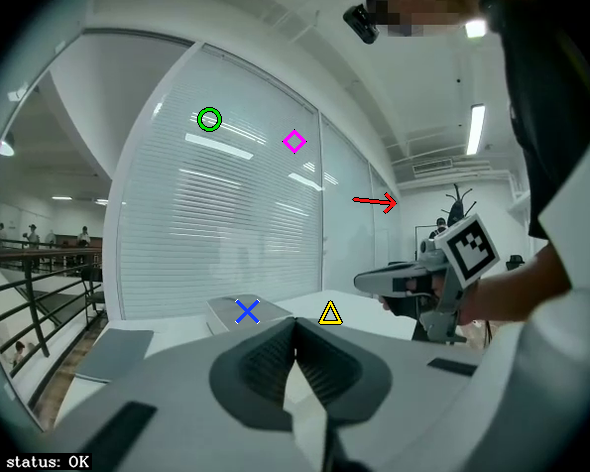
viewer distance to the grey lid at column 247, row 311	15.6 inches.
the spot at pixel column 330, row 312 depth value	24.2 inches.
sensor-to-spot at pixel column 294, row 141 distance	36.2 inches.
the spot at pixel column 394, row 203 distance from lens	113.9 inches.
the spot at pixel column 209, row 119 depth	21.7 inches.
